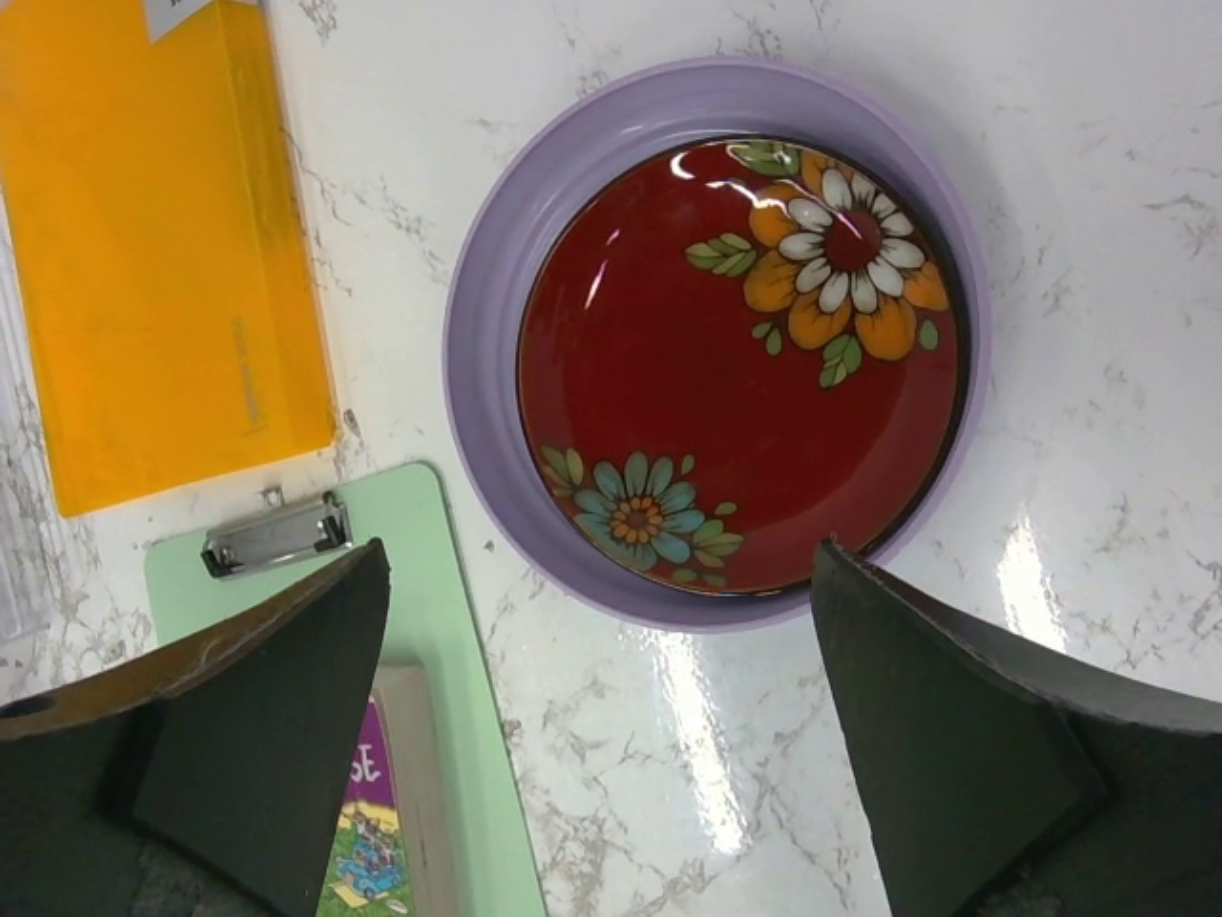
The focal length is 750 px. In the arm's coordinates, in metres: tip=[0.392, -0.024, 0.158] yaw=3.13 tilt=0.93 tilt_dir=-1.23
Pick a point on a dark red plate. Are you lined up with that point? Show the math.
Dark red plate: at (707, 383)
Spot straight below the gripper: (753, 513)
Error right in the image ≈ -0.017 m
Error up in the image ≈ 0.048 m
Image right, in the arm's axes = (cos(yaw), sin(yaw)) = (cos(3.13), sin(3.13)) = (-1.000, 0.012)
Image up, in the arm's axes = (-sin(yaw), cos(yaw)) = (-0.012, -1.000)
Move = error right × image right + error up × image up = -0.017 × (-1.000, 0.012) + 0.048 × (-0.012, -1.000) = (0.016, -0.048) m
Goal = tip + move = (0.392, -0.024) + (0.016, -0.048) = (0.408, -0.072) m
Distance to move = √(0.016² + (-0.048)²) = 0.051 m
Lined up (within 0.02 m)? 0.051 ≥ 0.02, so no
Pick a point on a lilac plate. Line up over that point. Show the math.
Lilac plate: at (489, 327)
Spot straight below the gripper: (753, 513)
Error right in the image ≈ -0.107 m
Error up in the image ≈ 0.074 m
Image right, in the arm's axes = (cos(yaw), sin(yaw)) = (cos(3.13), sin(3.13)) = (-1.000, 0.012)
Image up, in the arm's axes = (-sin(yaw), cos(yaw)) = (-0.012, -1.000)
Move = error right × image right + error up × image up = -0.107 × (-1.000, 0.012) + 0.074 × (-0.012, -1.000) = (0.106, -0.075) m
Goal = tip + move = (0.392, -0.024) + (0.106, -0.075) = (0.498, -0.099) m
Distance to move = √(0.106² + (-0.075)²) = 0.130 m
Lined up before moving (within 0.02 m)? 0.130 ≥ 0.02, so no
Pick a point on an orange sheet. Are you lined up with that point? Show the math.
Orange sheet: at (153, 247)
Spot straight below the gripper: (753, 513)
Error right in the image ≈ -0.329 m
Error up in the image ≈ 0.137 m
Image right, in the arm's axes = (cos(yaw), sin(yaw)) = (cos(3.13), sin(3.13)) = (-1.000, 0.012)
Image up, in the arm's axes = (-sin(yaw), cos(yaw)) = (-0.012, -1.000)
Move = error right × image right + error up × image up = -0.329 × (-1.000, 0.012) + 0.137 × (-0.012, -1.000) = (0.327, -0.141) m
Goal = tip + move = (0.392, -0.024) + (0.327, -0.141) = (0.719, -0.165) m
Distance to move = √(0.327² + (-0.141)²) = 0.356 m
Lined up (within 0.02 m)? 0.356 ≥ 0.02, so no
